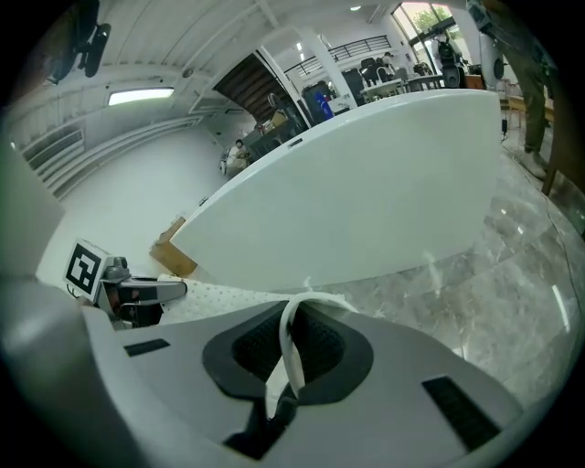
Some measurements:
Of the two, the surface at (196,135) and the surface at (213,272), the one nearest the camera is the surface at (213,272).
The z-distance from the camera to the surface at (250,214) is 1.3 feet.
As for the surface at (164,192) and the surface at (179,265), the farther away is the surface at (164,192).
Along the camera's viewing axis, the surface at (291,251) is 1.6 feet out.
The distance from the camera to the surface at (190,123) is 9.1 feet.
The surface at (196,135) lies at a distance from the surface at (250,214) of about 15.3 feet.
